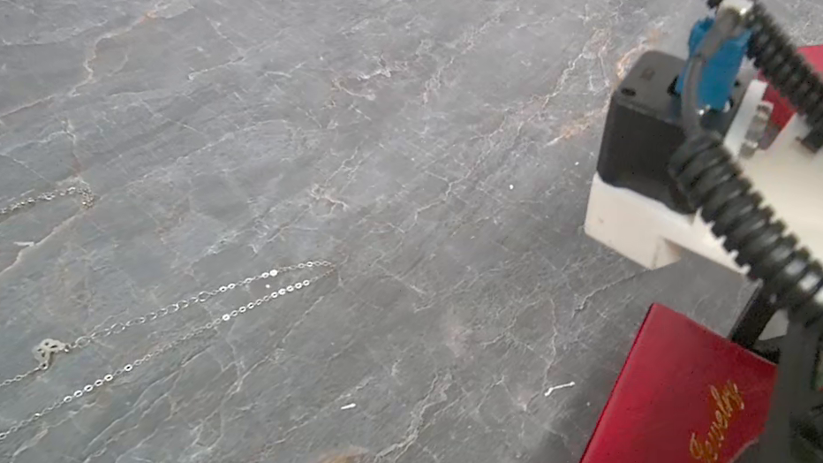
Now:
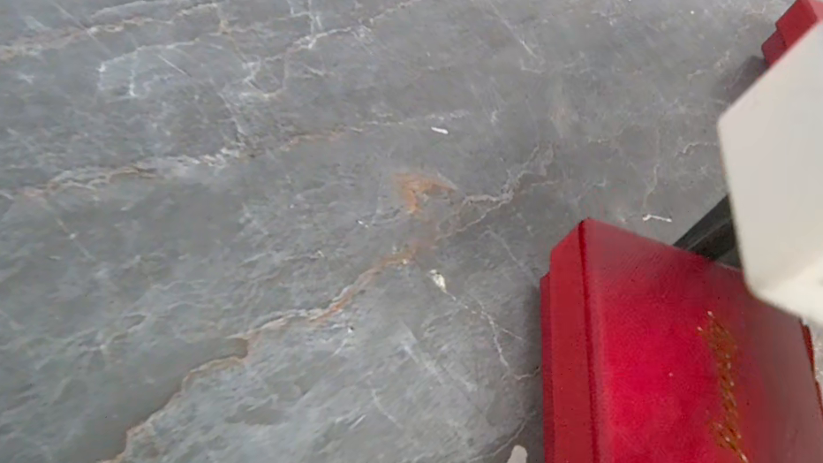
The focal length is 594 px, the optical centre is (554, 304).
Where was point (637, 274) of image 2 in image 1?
moved
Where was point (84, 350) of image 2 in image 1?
out of view
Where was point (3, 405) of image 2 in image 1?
out of view
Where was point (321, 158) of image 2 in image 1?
out of view
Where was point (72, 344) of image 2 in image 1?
out of view
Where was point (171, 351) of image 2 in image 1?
out of view
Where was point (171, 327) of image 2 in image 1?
out of view
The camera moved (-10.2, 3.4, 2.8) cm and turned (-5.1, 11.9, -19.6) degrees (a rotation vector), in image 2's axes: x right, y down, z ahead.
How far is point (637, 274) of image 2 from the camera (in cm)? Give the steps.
Same point in image 1: it moved, so can't triangulate
Depth ~ 16.7 cm
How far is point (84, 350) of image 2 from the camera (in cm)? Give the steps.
Same point in image 1: out of view, so can't triangulate
Depth ~ 12.5 cm
